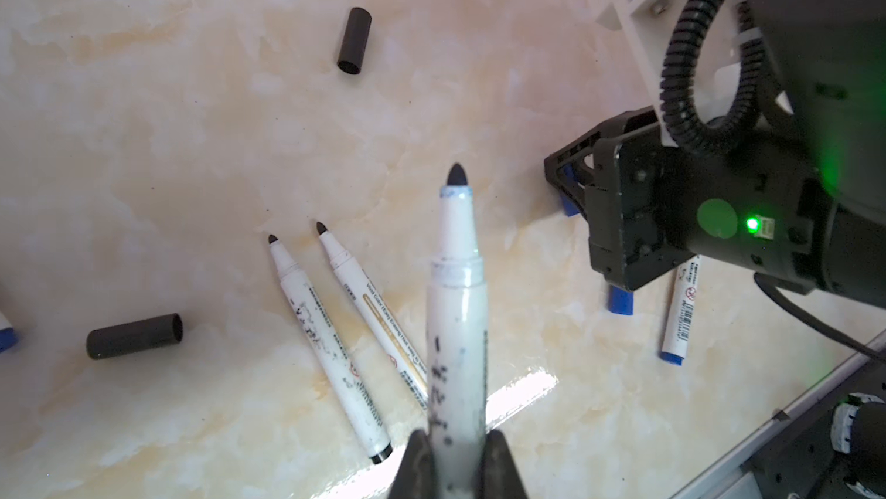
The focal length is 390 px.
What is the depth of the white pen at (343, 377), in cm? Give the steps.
Real span ≈ 12.6 cm
Edge pixels: (271, 234), (385, 459)
Span in the image = √((385 - 271)² + (459 - 234)²) = 252 px
Distance from the camera = focal length × real span / span in the image = 390 × 12.6 / 252 = 19.5 cm
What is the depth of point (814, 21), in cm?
7.1
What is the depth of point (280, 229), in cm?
21.6
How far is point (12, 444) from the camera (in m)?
0.17
